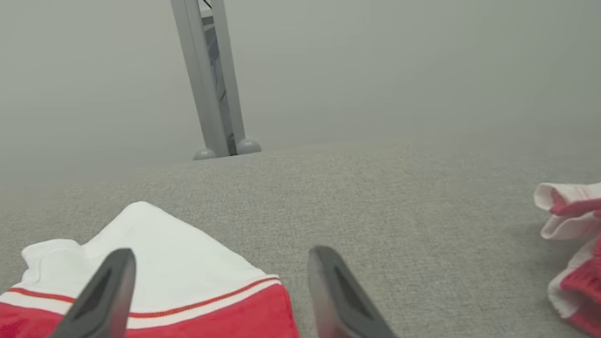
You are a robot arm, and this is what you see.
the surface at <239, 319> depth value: 19.7 centimetres
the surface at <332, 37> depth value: 65.1 centimetres
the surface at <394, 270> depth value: 24.1 centimetres
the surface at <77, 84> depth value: 63.1 centimetres
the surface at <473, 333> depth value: 20.4 centimetres
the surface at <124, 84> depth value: 64.0 centimetres
